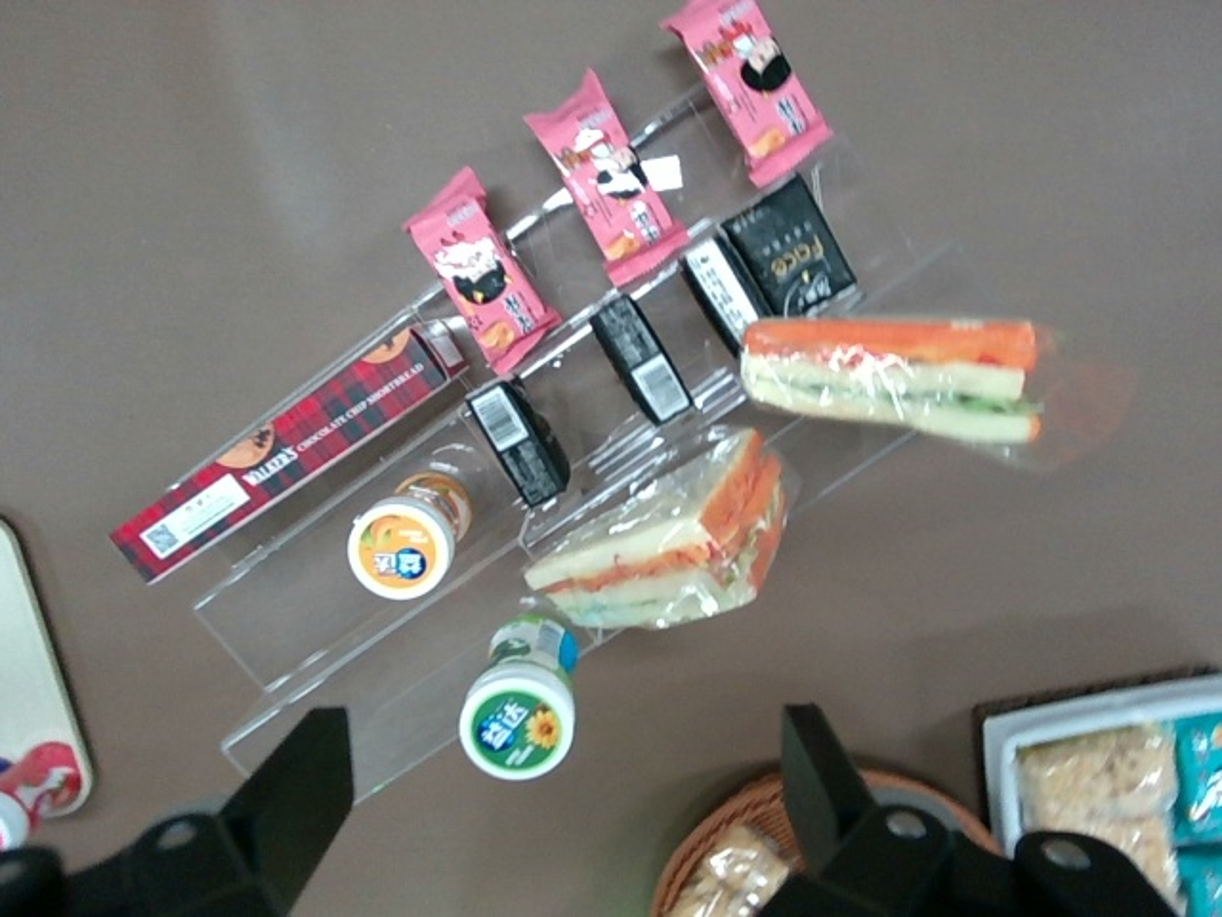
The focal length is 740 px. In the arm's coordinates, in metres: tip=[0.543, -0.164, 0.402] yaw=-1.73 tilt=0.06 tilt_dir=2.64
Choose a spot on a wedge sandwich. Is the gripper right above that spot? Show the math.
Wedge sandwich: pixel (659, 533)
Going straight down, the gripper lands at: (618, 433)
Offset right in the image ≈ 0.023 m
Offset up in the image ≈ -0.011 m
Image right, in the arm's axes = (cos(yaw), sin(yaw)) = (cos(-1.73), sin(-1.73)) = (-0.159, -0.987)
Image up, in the arm's axes = (-sin(yaw), cos(yaw)) = (0.987, -0.159)
Move = offset right × image right + offset up × image up = 0.023 × (-0.159, -0.987) + (-0.011) × (0.987, -0.159) = (-0.015, -0.021) m
Target = tip + move = (0.543, -0.164) + (-0.015, -0.021) = (0.528, -0.185) m
Length of the move = √((-0.015)² + (-0.021)²) = 0.026 m
Lined up (within 0.02 m)? 0.026 ≥ 0.02, so no
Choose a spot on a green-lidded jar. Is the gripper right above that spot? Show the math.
Green-lidded jar: pixel (518, 711)
Going straight down, the gripper lands at: (618, 433)
Offset right in the image ≈ -0.044 m
Offset up in the image ≈ -0.101 m
Image right, in the arm's axes = (cos(yaw), sin(yaw)) = (cos(-1.73), sin(-1.73)) = (-0.159, -0.987)
Image up, in the arm's axes = (-sin(yaw), cos(yaw)) = (0.987, -0.159)
Move = offset right × image right + offset up × image up = -0.044 × (-0.159, -0.987) + (-0.101) × (0.987, -0.159) = (-0.093, 0.059) m
Target = tip + move = (0.543, -0.164) + (-0.093, 0.059) = (0.450, -0.105) m
Length of the move = √((-0.093)² + 0.059²) = 0.110 m
Lined up (within 0.02 m)? 0.110 ≥ 0.02, so no
